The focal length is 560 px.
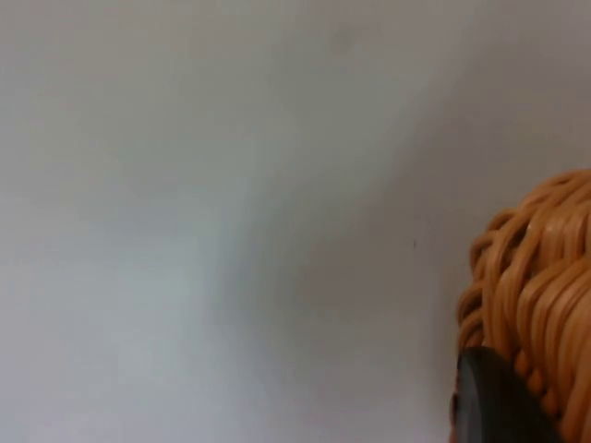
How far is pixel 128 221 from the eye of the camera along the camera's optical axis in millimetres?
167

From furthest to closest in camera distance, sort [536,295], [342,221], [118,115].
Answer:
1. [342,221]
2. [118,115]
3. [536,295]

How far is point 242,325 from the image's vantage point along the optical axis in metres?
0.190

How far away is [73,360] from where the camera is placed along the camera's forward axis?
16.9 cm

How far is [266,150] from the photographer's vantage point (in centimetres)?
18.0

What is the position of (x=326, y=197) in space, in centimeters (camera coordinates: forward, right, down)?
(19.2, 0.9, -1.1)

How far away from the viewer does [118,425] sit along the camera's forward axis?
0.588ft

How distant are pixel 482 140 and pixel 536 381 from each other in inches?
4.32

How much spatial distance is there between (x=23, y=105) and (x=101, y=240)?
0.136ft

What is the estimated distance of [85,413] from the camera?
0.174 meters

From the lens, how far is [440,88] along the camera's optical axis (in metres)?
0.201

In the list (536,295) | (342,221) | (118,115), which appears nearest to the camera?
(536,295)

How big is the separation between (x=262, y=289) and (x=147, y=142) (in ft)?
0.199

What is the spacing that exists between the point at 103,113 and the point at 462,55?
0.407ft

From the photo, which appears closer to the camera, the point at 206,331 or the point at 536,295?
the point at 536,295

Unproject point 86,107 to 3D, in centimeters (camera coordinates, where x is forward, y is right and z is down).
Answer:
(15.6, -5.8, -3.4)

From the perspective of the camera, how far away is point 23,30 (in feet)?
0.484

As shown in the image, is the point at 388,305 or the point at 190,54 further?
the point at 388,305

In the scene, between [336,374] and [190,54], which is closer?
[190,54]

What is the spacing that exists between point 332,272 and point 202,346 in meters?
0.051

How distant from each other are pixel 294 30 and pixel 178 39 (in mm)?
36

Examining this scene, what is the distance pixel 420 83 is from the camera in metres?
0.198

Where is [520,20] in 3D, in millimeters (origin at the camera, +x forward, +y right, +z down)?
(212, 82, -78)
